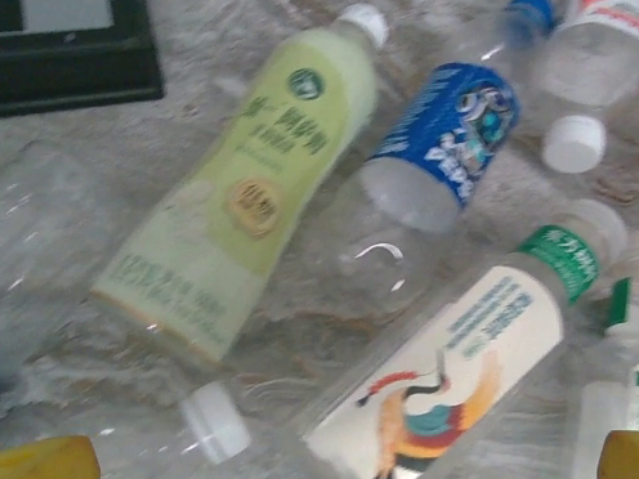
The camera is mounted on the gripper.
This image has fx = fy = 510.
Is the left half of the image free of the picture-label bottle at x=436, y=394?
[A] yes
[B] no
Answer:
A
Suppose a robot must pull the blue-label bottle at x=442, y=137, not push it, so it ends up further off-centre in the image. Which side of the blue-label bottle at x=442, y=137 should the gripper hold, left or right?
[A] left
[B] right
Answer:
B
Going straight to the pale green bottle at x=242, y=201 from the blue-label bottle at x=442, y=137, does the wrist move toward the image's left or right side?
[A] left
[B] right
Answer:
A
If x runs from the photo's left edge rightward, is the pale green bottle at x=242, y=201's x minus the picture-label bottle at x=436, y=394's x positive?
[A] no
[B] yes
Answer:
A
